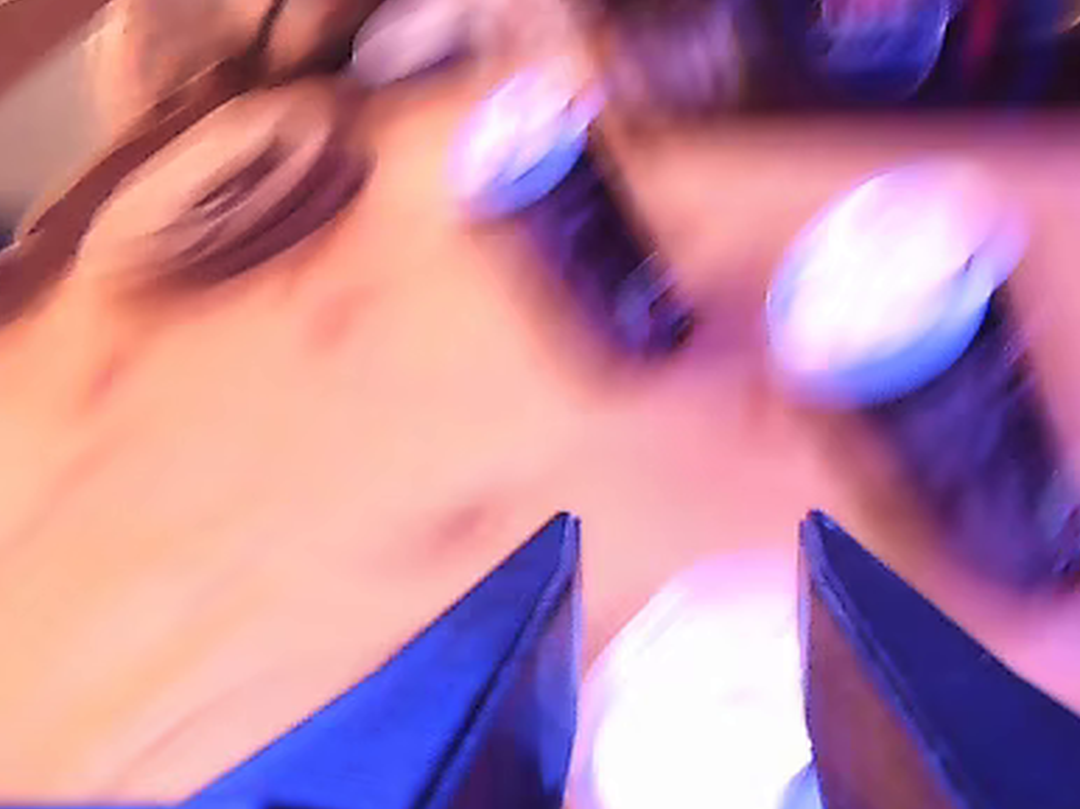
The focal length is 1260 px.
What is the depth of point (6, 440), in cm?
71.7
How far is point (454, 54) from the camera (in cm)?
87.4
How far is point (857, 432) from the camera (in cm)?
31.8
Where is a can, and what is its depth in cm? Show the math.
Position in the image: (533, 160)
Edge pixels: (501, 88), (618, 348)
Apparent size = sqrt((618 - 501)^2 + (348 - 88)^2) = 285 px
Physical size: about 11.3 cm
Distance from the camera = focal length * physical size / apparent size = 1260 * 11.3 / 285 = 50.0 cm
